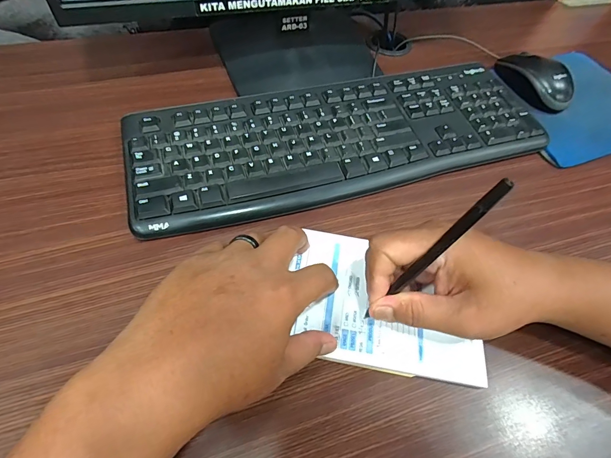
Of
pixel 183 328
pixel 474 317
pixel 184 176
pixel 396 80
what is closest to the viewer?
pixel 183 328

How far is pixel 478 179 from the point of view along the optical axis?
1.195 ft

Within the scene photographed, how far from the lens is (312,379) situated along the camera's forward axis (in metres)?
0.252

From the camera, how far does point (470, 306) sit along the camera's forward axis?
22.1 centimetres

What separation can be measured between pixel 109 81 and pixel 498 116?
0.449m

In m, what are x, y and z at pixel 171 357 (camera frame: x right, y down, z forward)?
(-0.062, 0.059, 0.161)

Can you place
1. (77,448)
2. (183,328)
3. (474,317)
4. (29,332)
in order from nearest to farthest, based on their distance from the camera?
(77,448), (183,328), (474,317), (29,332)

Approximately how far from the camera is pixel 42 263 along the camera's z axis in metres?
0.288

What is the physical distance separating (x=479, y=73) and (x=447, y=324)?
35.7cm

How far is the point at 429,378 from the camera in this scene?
25.5 centimetres

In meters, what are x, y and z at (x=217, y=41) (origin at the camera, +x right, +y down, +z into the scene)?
(-0.117, -0.250, 0.464)

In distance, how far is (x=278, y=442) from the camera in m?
0.230

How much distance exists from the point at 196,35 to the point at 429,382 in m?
0.492

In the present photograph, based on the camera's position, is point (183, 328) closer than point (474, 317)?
Yes

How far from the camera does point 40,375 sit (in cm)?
24.5

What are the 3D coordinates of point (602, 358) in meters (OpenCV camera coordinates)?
(0.233, 0.101, 0.273)

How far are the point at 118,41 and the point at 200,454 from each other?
19.41 inches

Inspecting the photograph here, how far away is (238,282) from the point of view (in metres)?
0.200

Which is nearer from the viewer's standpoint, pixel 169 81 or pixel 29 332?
pixel 29 332

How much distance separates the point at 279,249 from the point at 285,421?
11.7 cm

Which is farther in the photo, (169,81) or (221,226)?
(169,81)

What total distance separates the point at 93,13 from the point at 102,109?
93 millimetres

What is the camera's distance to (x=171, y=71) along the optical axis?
1.409ft
